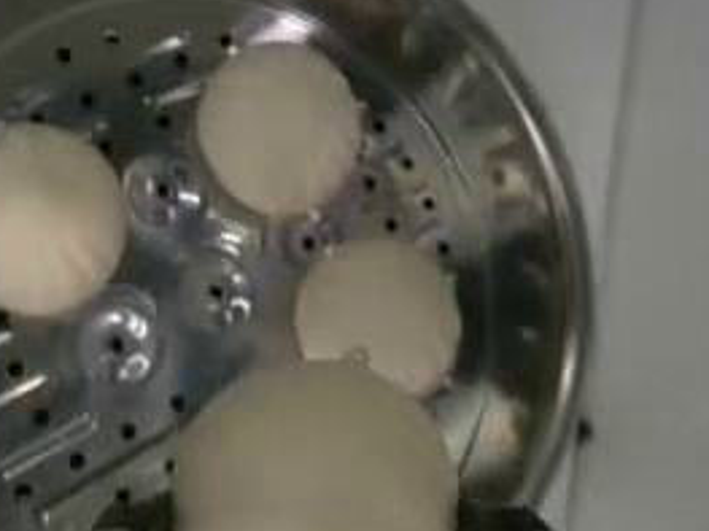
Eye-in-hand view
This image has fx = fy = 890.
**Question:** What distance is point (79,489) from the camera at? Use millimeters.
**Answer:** Roughly 351 mm

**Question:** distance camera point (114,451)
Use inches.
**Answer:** Roughly 14.2 in

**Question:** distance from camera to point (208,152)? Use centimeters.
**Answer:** Roughly 38.5 cm

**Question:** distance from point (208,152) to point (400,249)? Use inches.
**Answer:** Roughly 3.7 in

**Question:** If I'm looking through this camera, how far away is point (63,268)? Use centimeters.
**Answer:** Roughly 32.4 cm

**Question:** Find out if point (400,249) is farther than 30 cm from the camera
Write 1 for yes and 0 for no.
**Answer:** 1

